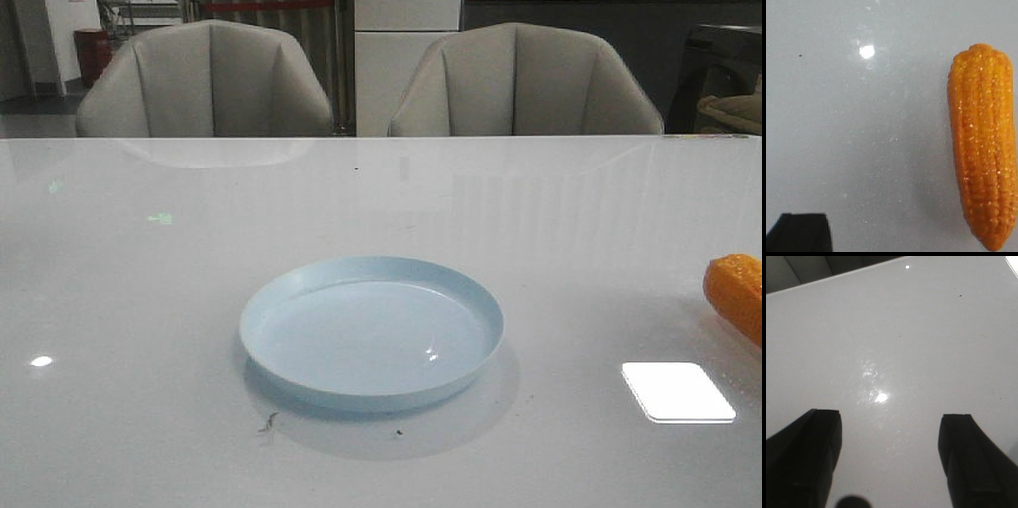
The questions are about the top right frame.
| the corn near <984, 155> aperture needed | 4 centimeters |
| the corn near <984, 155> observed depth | 26 centimeters |
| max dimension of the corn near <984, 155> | 14 centimeters |
